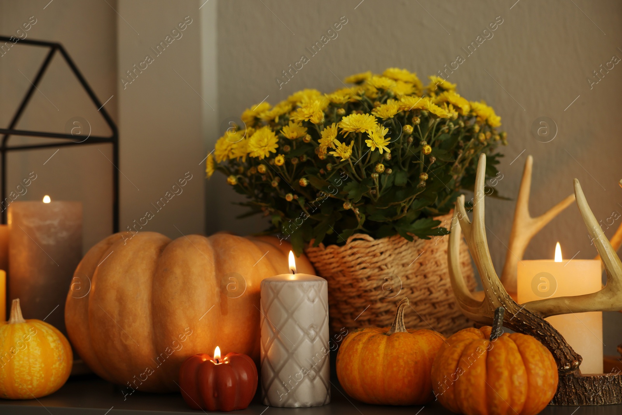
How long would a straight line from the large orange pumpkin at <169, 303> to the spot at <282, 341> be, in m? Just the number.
0.133
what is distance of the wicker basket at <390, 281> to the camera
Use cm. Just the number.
90.9
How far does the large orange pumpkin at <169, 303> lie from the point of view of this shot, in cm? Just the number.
83.9
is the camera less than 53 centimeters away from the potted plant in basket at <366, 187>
No.
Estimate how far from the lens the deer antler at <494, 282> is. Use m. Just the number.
0.817
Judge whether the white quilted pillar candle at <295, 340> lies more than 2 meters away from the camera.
No.
